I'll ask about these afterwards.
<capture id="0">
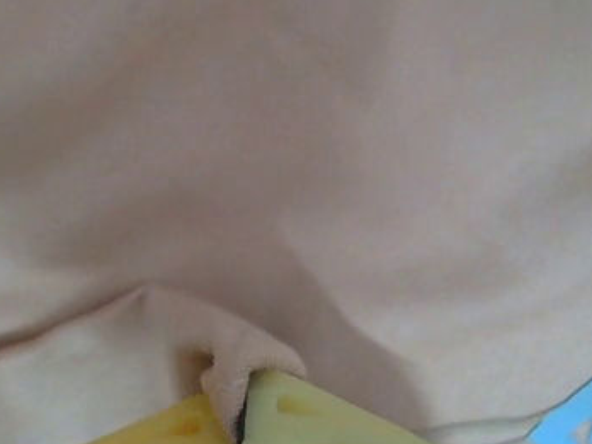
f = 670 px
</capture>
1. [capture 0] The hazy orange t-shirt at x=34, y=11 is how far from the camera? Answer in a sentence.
In camera coordinates, the hazy orange t-shirt at x=34, y=11 has a depth of 8.9 cm.
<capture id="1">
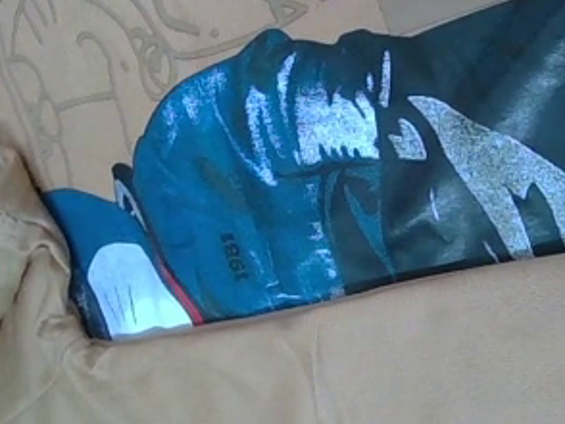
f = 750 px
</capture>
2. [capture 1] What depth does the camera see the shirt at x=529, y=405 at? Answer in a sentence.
The distance from the camera to the shirt at x=529, y=405 is 19.0 cm.
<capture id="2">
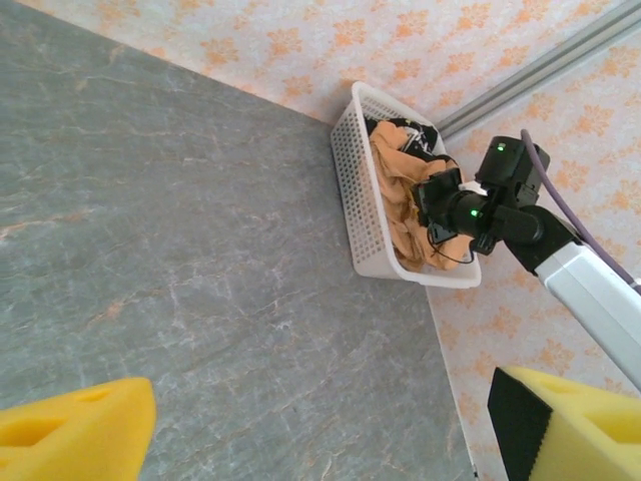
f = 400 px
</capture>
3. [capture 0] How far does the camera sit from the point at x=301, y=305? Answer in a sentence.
Seen from the camera, the point at x=301, y=305 lies at a depth of 11.8 cm.
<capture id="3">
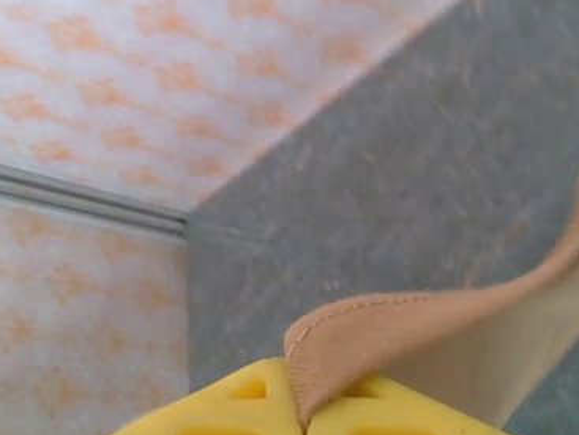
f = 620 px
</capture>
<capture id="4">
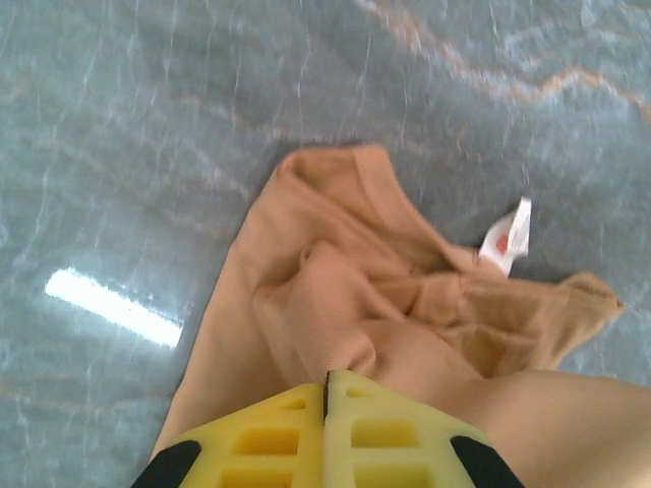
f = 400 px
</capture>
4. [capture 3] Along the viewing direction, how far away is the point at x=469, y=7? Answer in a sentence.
The distance from the camera to the point at x=469, y=7 comes out to 58.5 cm.
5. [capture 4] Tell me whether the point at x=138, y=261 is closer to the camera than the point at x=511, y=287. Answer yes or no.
Yes.
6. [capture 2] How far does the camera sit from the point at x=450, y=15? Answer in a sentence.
In camera coordinates, the point at x=450, y=15 has a depth of 57.5 cm.
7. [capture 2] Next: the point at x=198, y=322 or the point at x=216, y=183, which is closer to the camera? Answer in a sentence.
Between the point at x=198, y=322 and the point at x=216, y=183, the lens is nearest to the point at x=198, y=322.
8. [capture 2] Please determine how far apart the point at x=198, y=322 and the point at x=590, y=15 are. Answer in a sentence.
The real-world distance between the point at x=198, y=322 and the point at x=590, y=15 is approximately 74.1 cm.
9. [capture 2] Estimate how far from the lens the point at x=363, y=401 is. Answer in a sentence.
Relative to the camera, the point at x=363, y=401 sits at a depth of 55.3 cm.
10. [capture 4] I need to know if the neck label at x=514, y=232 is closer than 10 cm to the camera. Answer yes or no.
No.
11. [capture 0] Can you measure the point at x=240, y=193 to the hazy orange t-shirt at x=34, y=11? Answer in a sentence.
The distance from the point at x=240, y=193 to the hazy orange t-shirt at x=34, y=11 is 4.2 cm.
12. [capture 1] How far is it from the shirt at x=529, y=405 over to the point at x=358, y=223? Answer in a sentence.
The point at x=358, y=223 lies at a distance from the shirt at x=529, y=405 of about 6.7 cm.
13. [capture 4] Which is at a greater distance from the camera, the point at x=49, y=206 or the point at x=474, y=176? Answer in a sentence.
From the camera's viewpoint, the farther of the point at x=49, y=206 and the point at x=474, y=176 is the point at x=474, y=176.
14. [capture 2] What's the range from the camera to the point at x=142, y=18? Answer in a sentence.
The scene depth at the point at x=142, y=18 is 49.1 cm.
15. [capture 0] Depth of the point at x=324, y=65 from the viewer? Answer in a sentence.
Along the camera's viewing axis, the point at x=324, y=65 is 10.3 cm out.
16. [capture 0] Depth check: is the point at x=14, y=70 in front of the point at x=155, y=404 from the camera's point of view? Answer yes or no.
Yes.
